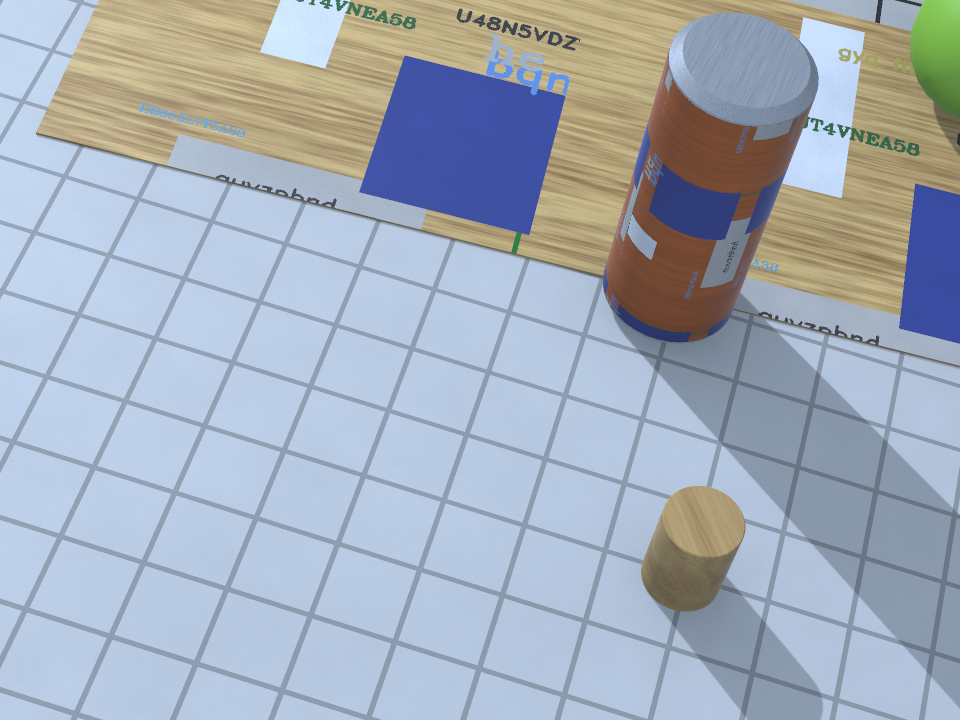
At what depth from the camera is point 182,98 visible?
842mm

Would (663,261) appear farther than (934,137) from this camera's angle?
No

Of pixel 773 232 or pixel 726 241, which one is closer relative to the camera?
pixel 726 241

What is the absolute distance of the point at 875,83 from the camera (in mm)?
901

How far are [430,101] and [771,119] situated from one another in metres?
0.204

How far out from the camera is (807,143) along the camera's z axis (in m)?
0.874

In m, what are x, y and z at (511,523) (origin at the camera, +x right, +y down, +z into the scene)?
(0.011, 0.059, 0.744)

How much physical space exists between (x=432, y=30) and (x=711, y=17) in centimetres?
19.6

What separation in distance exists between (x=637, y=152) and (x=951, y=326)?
0.147 m

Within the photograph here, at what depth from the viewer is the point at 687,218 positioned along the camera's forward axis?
0.738m

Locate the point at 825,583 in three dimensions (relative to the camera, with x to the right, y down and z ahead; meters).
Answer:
(0.126, 0.081, 0.747)

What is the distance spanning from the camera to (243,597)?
712mm

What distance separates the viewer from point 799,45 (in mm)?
715

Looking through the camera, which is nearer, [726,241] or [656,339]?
[726,241]

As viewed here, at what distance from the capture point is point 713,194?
72.5 centimetres

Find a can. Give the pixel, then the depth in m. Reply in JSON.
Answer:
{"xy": [707, 174], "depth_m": 0.718}

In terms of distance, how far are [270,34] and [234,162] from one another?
74 mm

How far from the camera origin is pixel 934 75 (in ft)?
2.841
